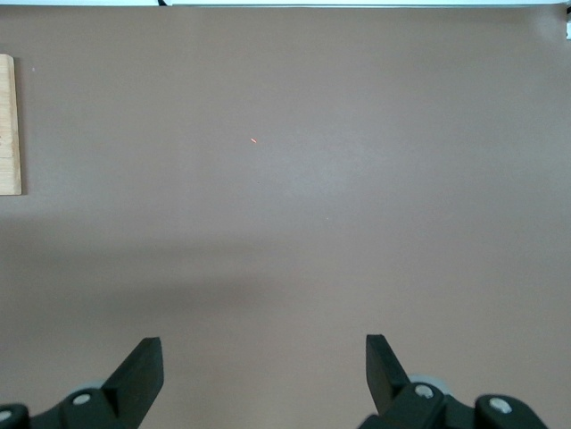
(1) How far does the camera sit from the spot at pixel (357,270)? No need to be exact.
Solution: approximately 643 mm
(2) So how far is the spot at pixel (393,37) from the spot at pixel (433,342)? No need to be exact.
Solution: approximately 575 mm
(3) i need the depth for the spot at pixel (393,37)
No need to be exact.
Solution: approximately 624 mm
(4) Distance between the spot at pixel (357,270) and the spot at pixel (406,121) please
No need to be exact.
Solution: approximately 290 mm
(5) Estimate the camera's range to the spot at pixel (406,121). No need to be exact.
Solution: approximately 633 mm
(6) how far between the spot at pixel (457,311) and the spot at pixel (446,79)
No need to be exact.
Solution: approximately 435 mm
